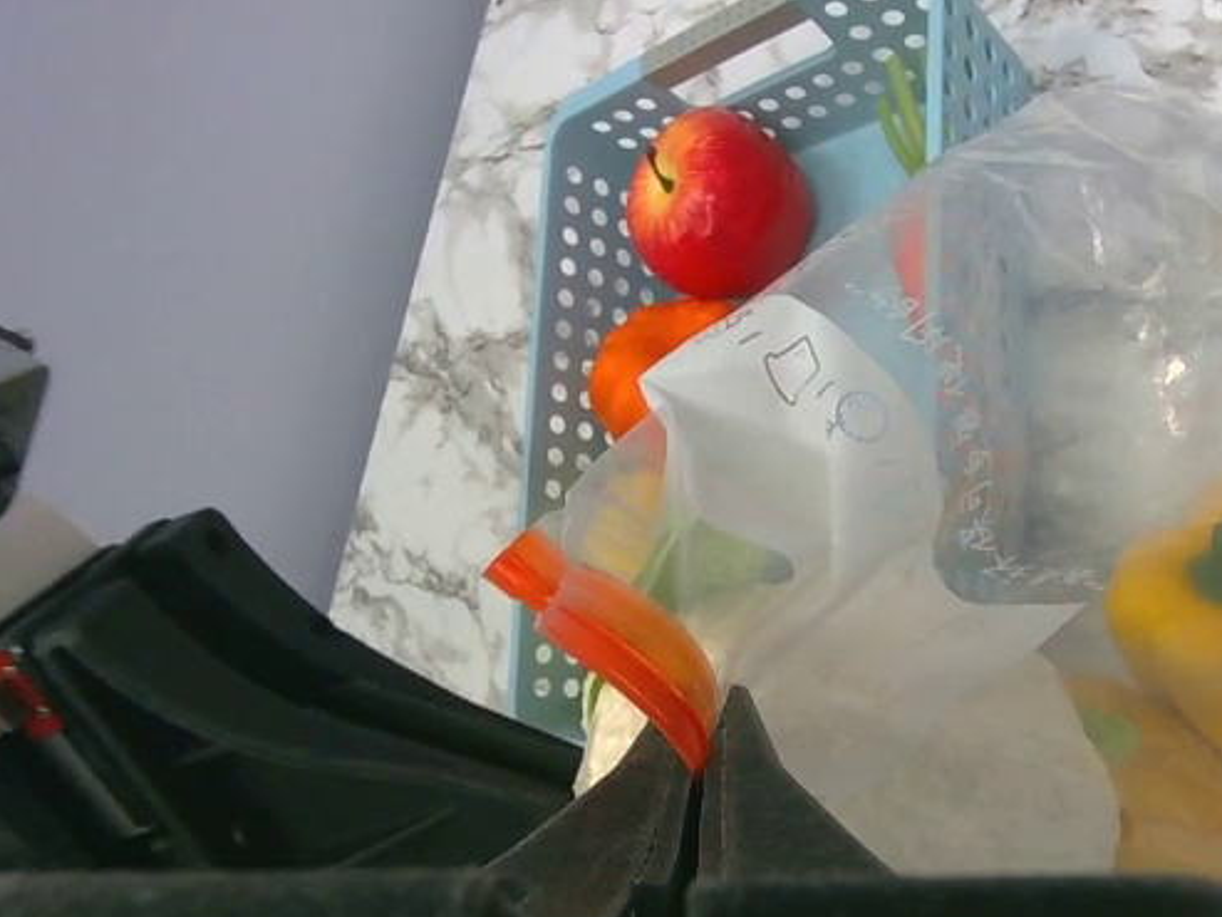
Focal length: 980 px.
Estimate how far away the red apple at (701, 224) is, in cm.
40.9
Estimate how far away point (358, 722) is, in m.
0.229
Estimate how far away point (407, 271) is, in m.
0.736
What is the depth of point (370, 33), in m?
0.665
